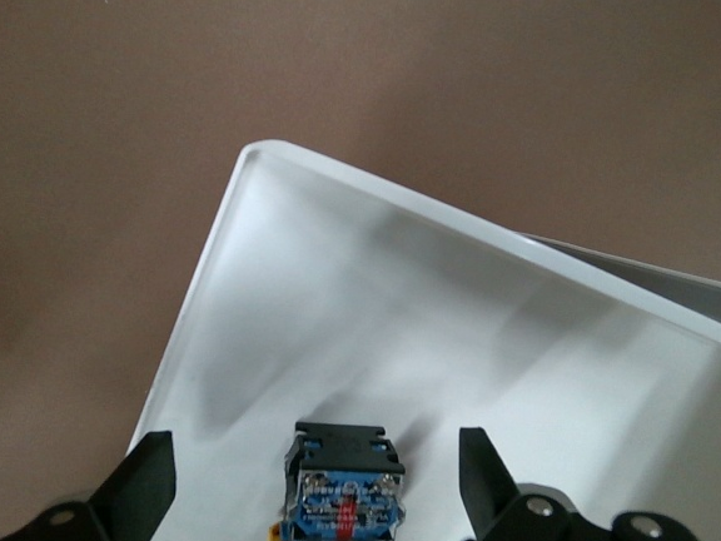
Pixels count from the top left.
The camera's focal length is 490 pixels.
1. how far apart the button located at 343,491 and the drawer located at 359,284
Approximately 68 mm.
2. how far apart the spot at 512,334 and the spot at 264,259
Approximately 98 mm.
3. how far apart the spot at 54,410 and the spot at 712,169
Approximately 472 mm.
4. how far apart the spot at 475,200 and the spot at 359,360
Approximately 174 mm.
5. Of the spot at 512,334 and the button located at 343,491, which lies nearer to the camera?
The button located at 343,491.
